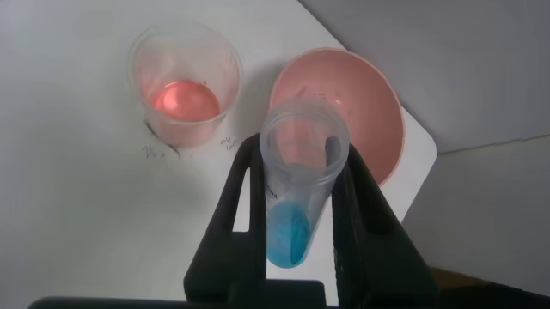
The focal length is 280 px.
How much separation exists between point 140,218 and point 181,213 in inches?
1.51

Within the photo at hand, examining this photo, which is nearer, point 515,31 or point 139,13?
point 515,31

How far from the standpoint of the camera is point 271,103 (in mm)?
251

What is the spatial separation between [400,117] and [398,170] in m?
0.108

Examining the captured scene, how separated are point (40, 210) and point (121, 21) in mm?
201

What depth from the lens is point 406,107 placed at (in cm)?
39.2

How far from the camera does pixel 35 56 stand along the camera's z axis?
0.260 meters

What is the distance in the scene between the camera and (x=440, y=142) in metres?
0.406

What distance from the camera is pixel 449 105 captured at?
346mm

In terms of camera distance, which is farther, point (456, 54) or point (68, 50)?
point (456, 54)

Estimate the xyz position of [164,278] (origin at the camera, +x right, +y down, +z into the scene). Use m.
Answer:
(-0.105, 0.117, 0.268)

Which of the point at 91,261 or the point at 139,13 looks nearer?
the point at 91,261

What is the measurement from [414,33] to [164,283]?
36.7cm

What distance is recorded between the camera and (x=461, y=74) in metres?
0.306

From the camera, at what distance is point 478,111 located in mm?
328

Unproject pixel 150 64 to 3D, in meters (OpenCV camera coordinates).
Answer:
(-0.096, -0.073, 0.219)

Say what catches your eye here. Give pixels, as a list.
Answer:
- tube [292,214]

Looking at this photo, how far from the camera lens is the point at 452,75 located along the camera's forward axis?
0.313m
